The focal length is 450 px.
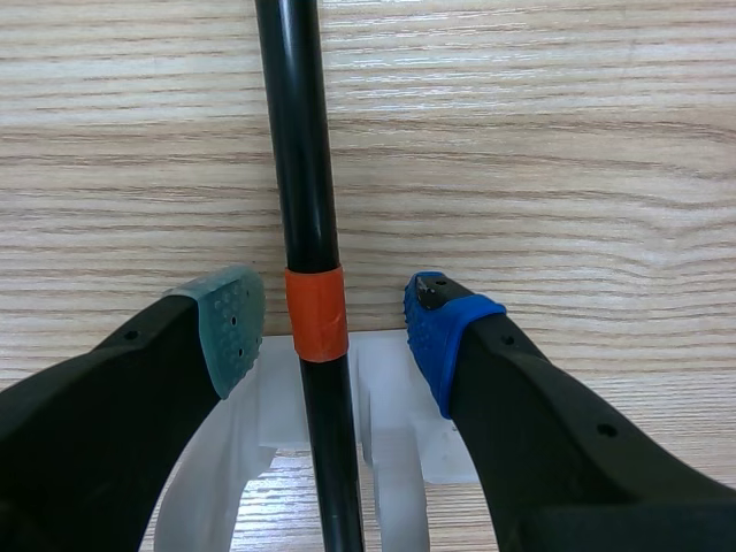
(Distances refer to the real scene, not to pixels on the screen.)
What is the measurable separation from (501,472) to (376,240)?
0.239 feet

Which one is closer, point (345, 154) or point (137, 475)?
point (137, 475)

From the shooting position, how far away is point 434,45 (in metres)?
0.11

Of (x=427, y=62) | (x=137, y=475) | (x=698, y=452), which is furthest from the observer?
(x=698, y=452)

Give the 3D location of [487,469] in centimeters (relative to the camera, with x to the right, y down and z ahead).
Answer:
(1.9, 3.3, 7.4)

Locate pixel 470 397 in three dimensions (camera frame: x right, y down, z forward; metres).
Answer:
(0.016, 0.021, 0.078)

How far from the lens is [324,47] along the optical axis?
10.6 centimetres

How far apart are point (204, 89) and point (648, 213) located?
0.12 metres

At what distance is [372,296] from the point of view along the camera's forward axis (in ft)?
0.44

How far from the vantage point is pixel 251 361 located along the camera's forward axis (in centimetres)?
10.0

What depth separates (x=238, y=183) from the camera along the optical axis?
119 mm

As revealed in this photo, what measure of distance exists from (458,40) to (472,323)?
0.07 m

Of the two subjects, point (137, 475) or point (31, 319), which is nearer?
point (137, 475)

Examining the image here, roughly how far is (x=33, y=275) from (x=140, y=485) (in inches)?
3.70

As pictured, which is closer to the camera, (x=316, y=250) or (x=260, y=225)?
(x=316, y=250)

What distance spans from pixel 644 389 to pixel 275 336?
0.12 metres

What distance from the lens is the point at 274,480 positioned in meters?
0.17

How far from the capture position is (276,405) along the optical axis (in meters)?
0.12

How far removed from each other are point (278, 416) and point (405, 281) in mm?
51

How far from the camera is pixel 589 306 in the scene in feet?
0.45

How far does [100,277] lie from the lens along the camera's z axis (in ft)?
0.43

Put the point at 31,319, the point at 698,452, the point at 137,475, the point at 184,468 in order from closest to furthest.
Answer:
the point at 137,475, the point at 184,468, the point at 31,319, the point at 698,452

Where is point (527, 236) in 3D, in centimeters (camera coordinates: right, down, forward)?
(4.3, -1.1, 12.8)
